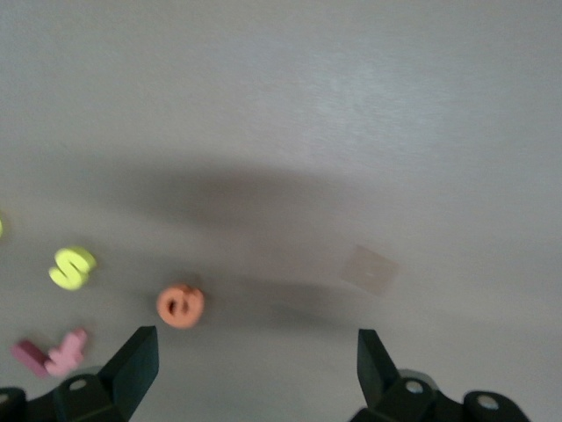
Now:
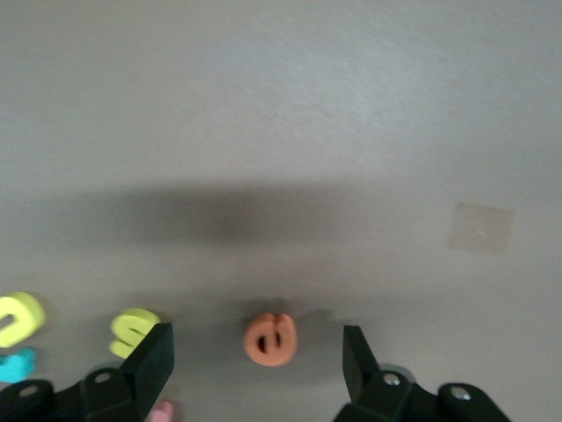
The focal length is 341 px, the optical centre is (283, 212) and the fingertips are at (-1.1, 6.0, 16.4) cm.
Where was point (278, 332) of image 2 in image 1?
[187, 301]
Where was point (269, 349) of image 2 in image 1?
[176, 312]
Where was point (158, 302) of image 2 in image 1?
[100, 249]
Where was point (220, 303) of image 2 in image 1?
[149, 264]
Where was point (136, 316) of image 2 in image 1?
[78, 255]
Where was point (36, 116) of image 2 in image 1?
[44, 71]
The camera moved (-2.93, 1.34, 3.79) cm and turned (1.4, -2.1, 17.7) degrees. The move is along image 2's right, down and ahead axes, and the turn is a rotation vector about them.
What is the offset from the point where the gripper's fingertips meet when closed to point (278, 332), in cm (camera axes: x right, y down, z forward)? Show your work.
Same point in image 1: (187, 301)
Lens distortion: small
Without the rotation = (187, 301) rotated by (-1.4, 2.1, -17.7) degrees = (232, 332)
Parallax in x = 232 - 278 = -46 px
Pixels from centre = 232 - 283 = -51 px
Depth = (focal length * move right - pixels from centre * move ahead) / parallax = (341 * (-2.93) - (-51) * 3.79) / (-46) = (-999.13 - (-193.29)) / (-46) = -805.84 / (-46) = 17.5 cm
Right of the camera = (x - centre x) * depth / focal length = (278 - 283) * 17.5 / 341 = -0.3 cm
Down from the camera = (y - centre y) * depth / focal length = (332 - 212) * 17.5 / 341 = 6.2 cm
Offset = (right, down, depth) - fingertips = (-0.3, 6.2, 17.5) - (-1.1, 6.0, 16.4) = (0.8, 0.2, 1.1) cm
Between the fingers? maybe
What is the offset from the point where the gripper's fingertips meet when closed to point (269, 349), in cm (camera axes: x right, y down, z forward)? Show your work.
Same point in image 1: (176, 312)
Lens distortion: small
Without the rotation = (176, 312) rotated by (-1.4, 2.1, -17.7) degrees = (225, 346)
Parallax in x = 225 - 269 = -44 px
Pixels from centre = 225 - 283 = -58 px
Depth = (focal length * move right - pixels from centre * move ahead) / parallax = (341 * (-2.93) - (-58) * 3.79) / (-44) = (-999.13 - (-219.82)) / (-44) = -779.31 / (-44) = 17.7 cm
Right of the camera = (x - centre x) * depth / focal length = (269 - 283) * 17.7 / 341 = -0.7 cm
Down from the camera = (y - centre y) * depth / focal length = (349 - 212) * 17.7 / 341 = 7.1 cm
Offset = (right, down, depth) - fingertips = (-0.7, 7.1, 17.7) - (-1.1, 6.0, 16.4) = (0.4, 1.1, 1.3) cm
Between the fingers? maybe
